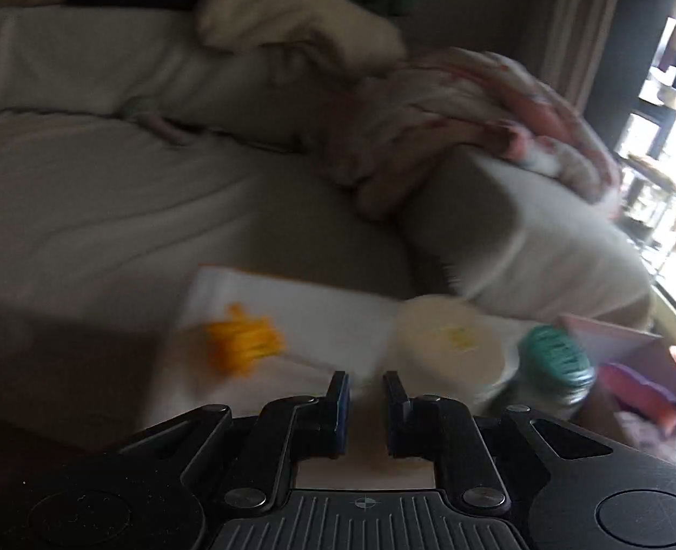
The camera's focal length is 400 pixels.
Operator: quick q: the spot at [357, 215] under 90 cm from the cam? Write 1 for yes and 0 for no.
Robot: 1
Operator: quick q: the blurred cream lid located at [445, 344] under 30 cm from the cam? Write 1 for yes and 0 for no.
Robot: 1
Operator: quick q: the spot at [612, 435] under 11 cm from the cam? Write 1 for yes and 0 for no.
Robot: 0
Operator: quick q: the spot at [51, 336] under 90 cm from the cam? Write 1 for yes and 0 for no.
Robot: 1
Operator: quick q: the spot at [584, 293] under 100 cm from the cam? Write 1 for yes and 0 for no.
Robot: 1
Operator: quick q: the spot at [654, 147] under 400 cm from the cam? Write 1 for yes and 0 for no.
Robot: 1
